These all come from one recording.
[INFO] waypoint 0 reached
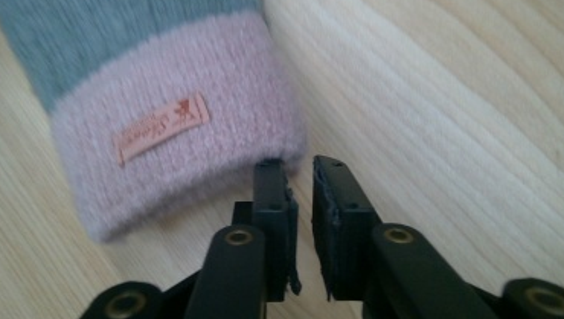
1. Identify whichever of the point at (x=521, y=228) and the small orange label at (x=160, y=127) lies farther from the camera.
It would be the point at (x=521, y=228).
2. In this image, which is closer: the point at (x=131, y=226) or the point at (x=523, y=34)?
the point at (x=131, y=226)
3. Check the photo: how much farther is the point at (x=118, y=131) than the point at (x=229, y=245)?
It's 3.7 cm farther away.
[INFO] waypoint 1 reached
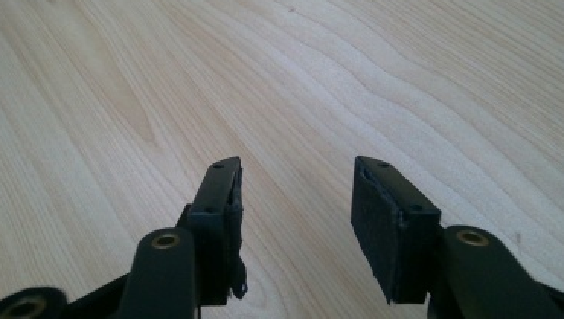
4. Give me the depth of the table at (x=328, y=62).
Looks like 18.6 cm.
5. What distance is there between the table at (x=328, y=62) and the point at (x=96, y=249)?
Roughly 16.1 cm.
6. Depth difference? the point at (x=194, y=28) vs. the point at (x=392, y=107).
The point at (x=194, y=28) sits 3.1 cm further back.
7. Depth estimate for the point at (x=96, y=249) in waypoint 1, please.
17.0 cm.
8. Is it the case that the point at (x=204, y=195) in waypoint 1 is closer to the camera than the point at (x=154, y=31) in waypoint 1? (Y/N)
Y
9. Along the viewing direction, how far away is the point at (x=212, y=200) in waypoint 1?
Looks like 7.6 cm.
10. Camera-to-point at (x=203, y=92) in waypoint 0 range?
Approximately 10.6 cm.
